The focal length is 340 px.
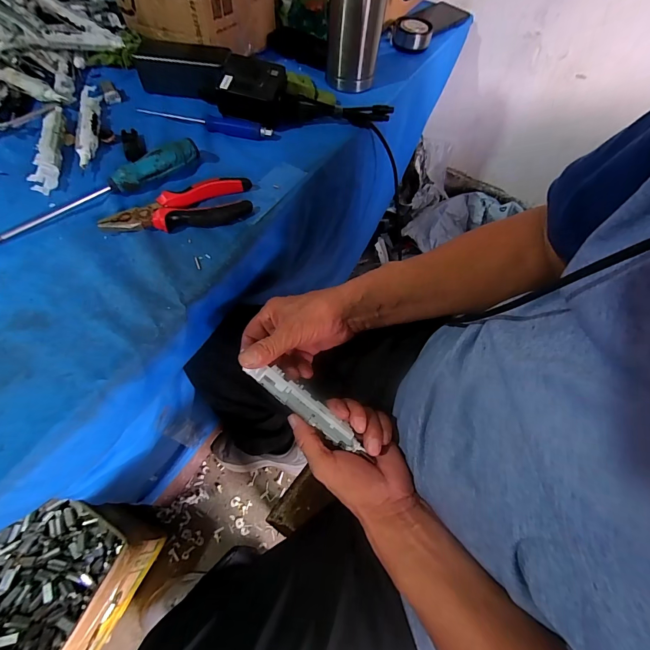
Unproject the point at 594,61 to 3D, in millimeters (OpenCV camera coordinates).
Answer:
(540, -528, 687)

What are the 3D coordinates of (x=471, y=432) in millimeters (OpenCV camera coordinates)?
(120, 88, 281)

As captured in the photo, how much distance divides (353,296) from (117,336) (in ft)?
0.73

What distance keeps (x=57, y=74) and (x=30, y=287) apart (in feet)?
1.19

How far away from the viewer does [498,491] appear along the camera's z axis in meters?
0.25

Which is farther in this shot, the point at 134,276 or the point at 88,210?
the point at 88,210

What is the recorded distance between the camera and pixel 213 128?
0.47 meters

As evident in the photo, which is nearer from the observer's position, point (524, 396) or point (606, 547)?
point (606, 547)

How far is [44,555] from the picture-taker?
2.311ft

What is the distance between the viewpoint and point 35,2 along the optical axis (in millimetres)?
526

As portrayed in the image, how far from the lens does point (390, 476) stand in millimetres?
312

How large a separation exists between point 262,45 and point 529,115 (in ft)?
2.06

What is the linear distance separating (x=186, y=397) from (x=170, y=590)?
427 mm

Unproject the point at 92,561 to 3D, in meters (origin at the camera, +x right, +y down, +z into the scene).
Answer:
(-0.481, 0.490, 0.711)

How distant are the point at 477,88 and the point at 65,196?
2.853 feet

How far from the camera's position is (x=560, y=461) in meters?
0.20

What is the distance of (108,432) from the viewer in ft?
1.06

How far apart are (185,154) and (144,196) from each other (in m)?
0.07

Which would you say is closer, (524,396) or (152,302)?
(524,396)

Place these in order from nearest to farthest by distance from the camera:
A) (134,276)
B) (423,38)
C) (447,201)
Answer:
(134,276), (423,38), (447,201)

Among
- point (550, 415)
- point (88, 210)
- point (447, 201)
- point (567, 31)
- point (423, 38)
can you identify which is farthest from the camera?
point (447, 201)

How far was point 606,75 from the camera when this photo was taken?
694 millimetres

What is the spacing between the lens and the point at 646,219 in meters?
0.21
